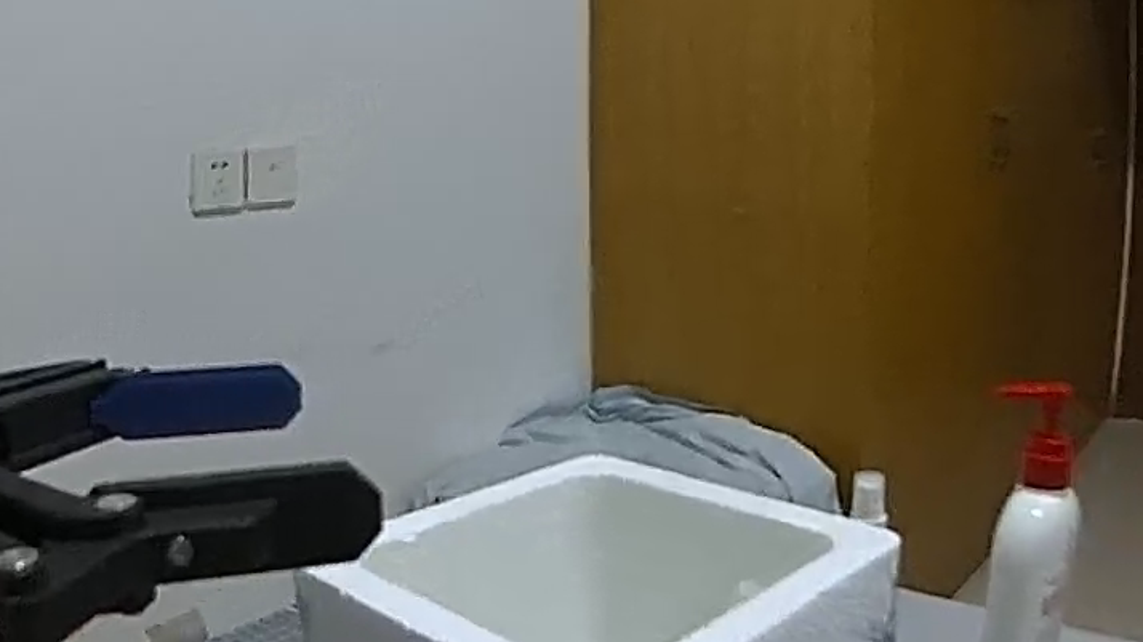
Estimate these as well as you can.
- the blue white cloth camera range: 182 centimeters.
